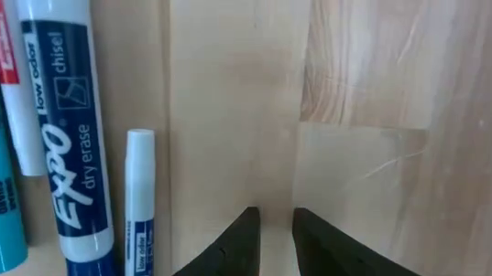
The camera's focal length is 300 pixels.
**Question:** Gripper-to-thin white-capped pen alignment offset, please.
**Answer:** Left 1.8 inches and up 0.5 inches

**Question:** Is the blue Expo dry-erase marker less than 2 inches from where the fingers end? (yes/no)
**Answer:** No

